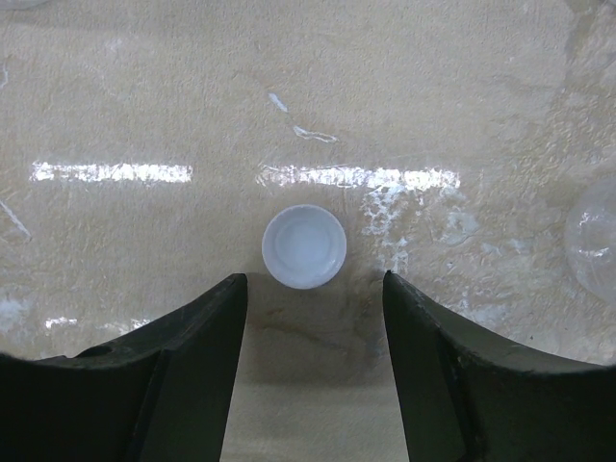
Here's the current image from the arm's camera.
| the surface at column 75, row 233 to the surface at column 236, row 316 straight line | 7.5 cm |
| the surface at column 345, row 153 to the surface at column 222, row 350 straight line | 8.7 cm |
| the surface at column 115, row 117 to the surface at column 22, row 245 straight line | 6.3 cm |
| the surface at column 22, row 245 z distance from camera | 14.9 cm |
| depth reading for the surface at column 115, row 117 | 14.7 cm |
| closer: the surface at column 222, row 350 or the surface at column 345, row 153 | The surface at column 222, row 350 |
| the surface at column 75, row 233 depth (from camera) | 15.0 cm |
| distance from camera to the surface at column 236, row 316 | 13.5 cm |
